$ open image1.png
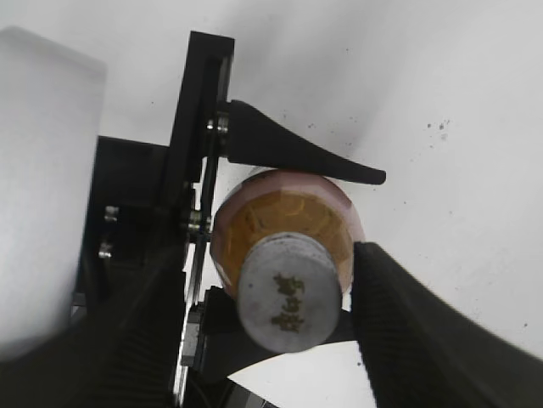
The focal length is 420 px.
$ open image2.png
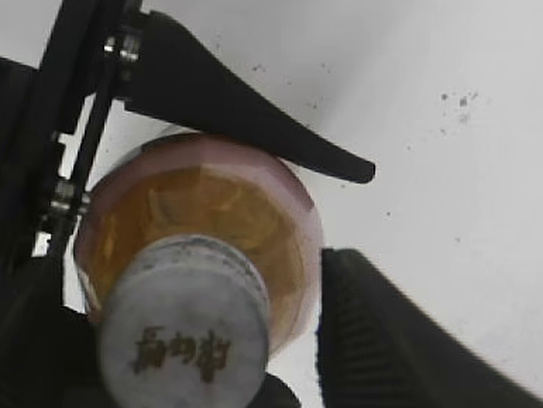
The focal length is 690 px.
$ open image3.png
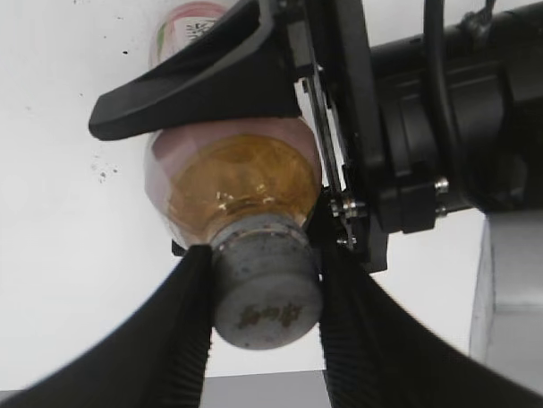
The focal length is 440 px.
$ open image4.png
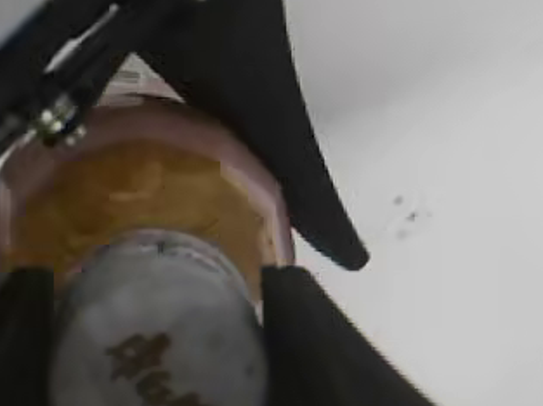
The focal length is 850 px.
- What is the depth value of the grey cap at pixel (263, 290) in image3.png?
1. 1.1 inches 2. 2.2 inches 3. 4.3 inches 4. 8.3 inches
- 3.
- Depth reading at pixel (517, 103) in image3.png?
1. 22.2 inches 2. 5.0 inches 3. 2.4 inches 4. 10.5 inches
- 2.
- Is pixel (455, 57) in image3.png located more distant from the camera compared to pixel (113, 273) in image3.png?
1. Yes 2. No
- 2.
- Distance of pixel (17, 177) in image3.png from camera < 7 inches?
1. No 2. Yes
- 1.
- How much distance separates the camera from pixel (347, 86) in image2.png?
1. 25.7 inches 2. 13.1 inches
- 2.
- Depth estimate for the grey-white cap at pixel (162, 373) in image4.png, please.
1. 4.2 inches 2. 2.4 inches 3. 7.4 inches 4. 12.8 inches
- 1.
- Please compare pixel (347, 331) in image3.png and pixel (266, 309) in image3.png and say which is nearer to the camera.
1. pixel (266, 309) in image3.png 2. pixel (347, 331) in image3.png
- 2.
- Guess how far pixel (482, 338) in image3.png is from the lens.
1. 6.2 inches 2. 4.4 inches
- 2.
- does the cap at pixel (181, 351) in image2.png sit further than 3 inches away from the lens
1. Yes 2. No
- 1.
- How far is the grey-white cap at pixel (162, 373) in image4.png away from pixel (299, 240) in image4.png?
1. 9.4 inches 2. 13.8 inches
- 1.
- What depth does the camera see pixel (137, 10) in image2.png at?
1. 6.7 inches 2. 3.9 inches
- 1.
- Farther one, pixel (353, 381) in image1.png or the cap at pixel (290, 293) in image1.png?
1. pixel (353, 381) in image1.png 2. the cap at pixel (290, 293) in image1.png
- 1.
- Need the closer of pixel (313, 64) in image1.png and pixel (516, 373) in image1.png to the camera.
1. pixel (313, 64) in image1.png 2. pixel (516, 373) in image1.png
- 2.
